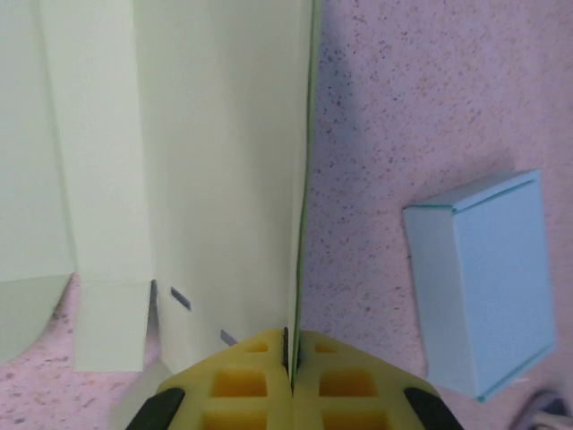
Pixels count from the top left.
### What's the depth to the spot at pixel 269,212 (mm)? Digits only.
99

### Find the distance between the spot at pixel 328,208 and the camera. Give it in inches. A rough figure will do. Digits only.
9

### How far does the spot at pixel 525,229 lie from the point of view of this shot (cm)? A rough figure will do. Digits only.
27

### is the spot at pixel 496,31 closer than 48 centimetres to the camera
Yes.

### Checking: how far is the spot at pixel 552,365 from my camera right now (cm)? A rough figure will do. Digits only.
37

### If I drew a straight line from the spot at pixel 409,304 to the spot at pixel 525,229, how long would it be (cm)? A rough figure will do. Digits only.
10

